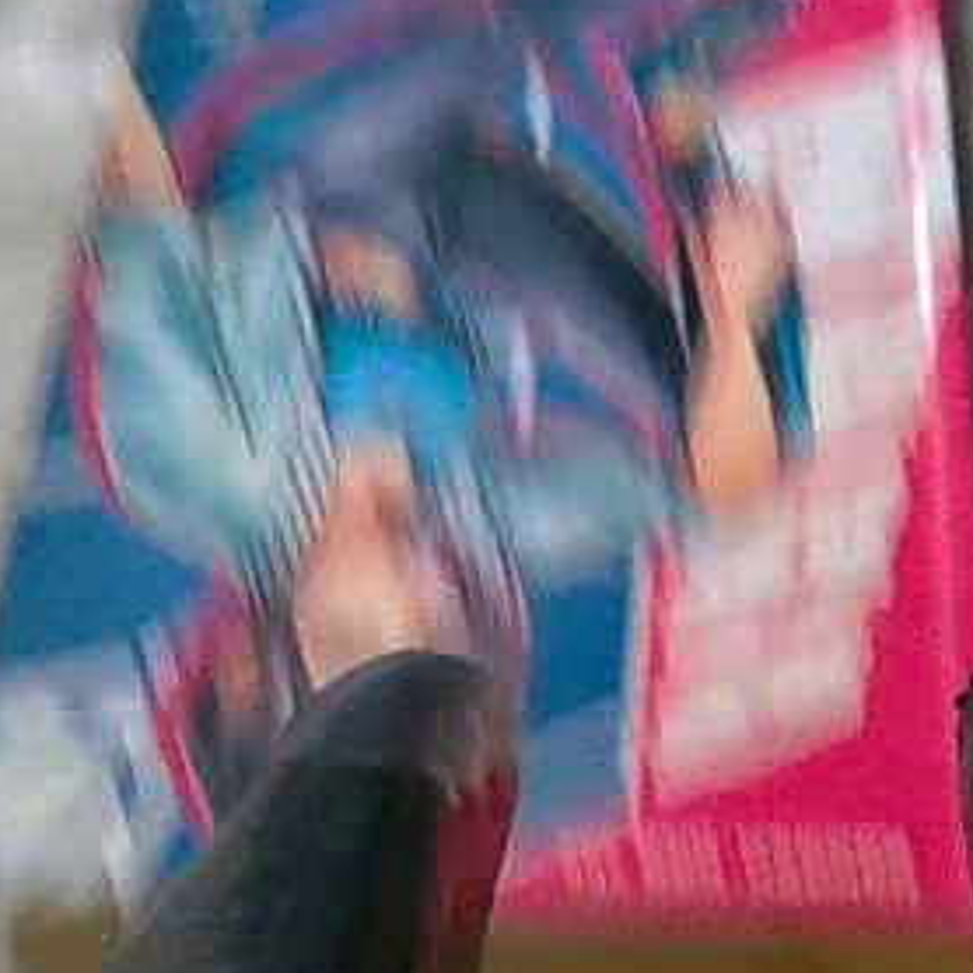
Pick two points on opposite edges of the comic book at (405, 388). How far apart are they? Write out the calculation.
Real size ≈ 14.7 cm
Edge pixels: (47, 388), (971, 388)
Size in pixels = 971 - 47 = 924 px
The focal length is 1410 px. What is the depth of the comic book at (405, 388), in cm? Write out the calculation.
Depth = focal length · real size / size in pixels = 1410 · 14.7 / 924 = 22.4 cm
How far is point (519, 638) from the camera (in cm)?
19.3
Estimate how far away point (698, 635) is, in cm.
19.0
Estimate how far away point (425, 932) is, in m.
0.067
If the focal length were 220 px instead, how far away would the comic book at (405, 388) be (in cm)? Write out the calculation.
Depth = focal length · real size / size in pixels = 220 · 14.7 / 924 = 3.5 cm
